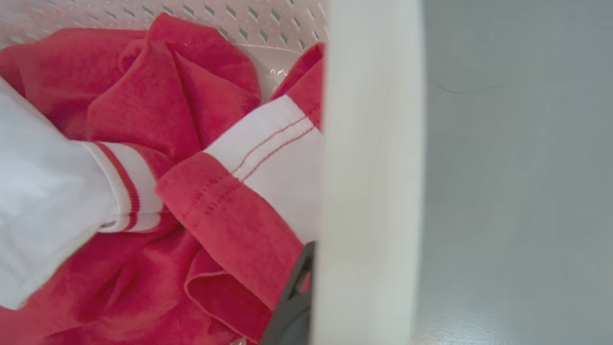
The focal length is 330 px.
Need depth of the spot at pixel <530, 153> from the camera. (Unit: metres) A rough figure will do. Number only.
0.14
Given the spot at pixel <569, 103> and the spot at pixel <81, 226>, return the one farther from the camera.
spot at pixel <569, 103>
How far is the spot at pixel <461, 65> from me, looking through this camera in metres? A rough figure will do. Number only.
0.15
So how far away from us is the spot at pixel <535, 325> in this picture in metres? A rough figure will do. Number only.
0.14
